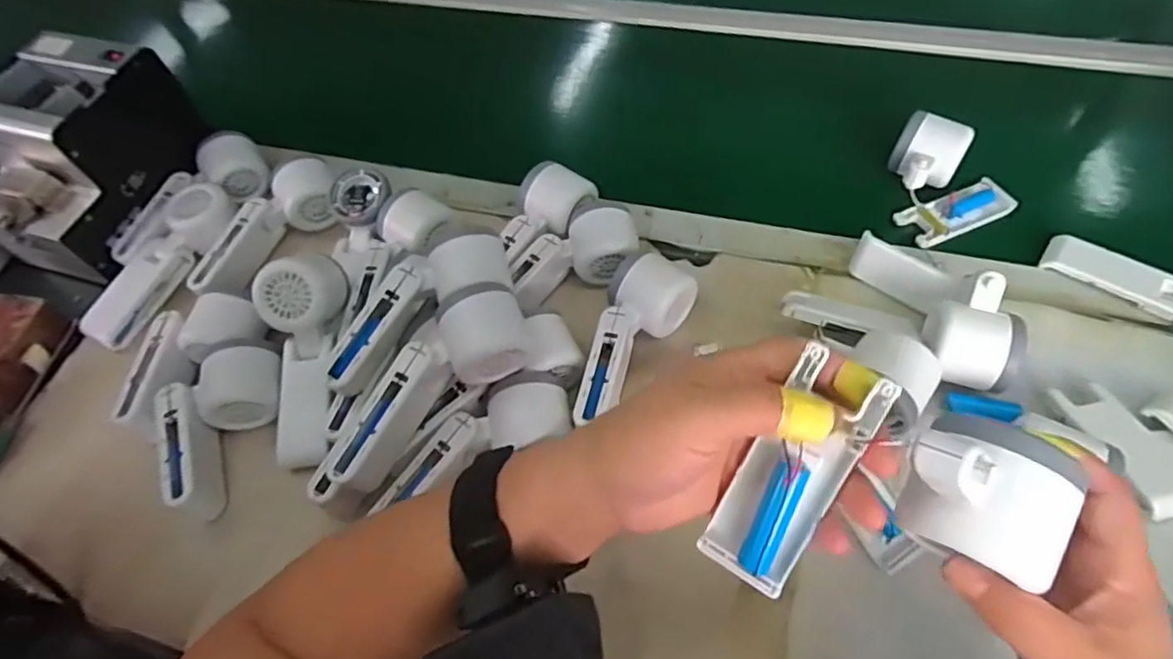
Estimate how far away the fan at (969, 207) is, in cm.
57.5
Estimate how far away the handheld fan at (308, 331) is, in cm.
49.7
